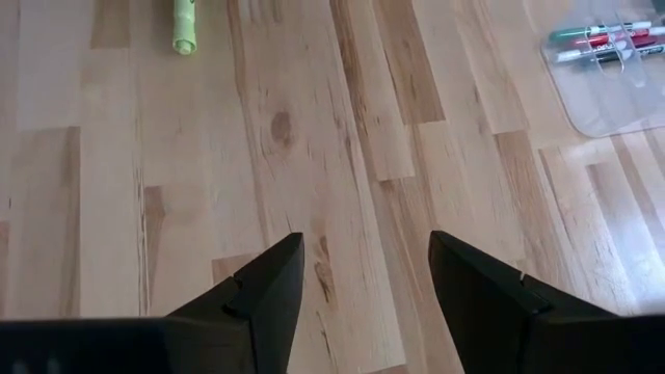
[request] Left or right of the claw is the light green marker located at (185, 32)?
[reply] left
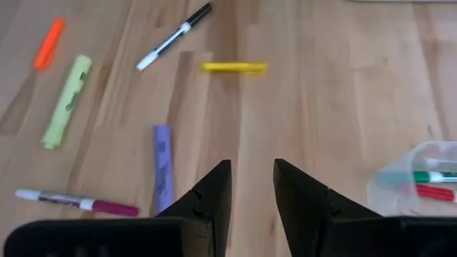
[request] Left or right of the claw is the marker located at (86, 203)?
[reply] left
